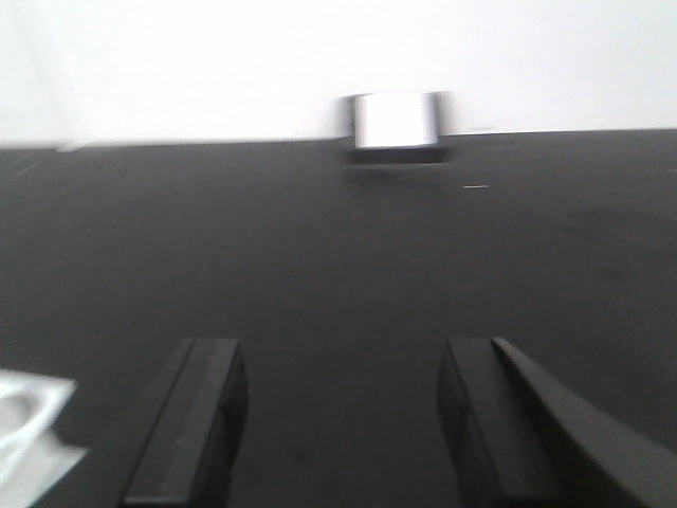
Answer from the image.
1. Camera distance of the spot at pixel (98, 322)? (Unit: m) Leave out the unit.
0.499
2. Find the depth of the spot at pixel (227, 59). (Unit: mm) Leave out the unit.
742
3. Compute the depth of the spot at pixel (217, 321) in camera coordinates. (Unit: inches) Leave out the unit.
19.3
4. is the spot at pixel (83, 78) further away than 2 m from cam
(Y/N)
N.
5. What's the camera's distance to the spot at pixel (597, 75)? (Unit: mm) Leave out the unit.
722
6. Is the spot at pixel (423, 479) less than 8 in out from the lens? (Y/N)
N.
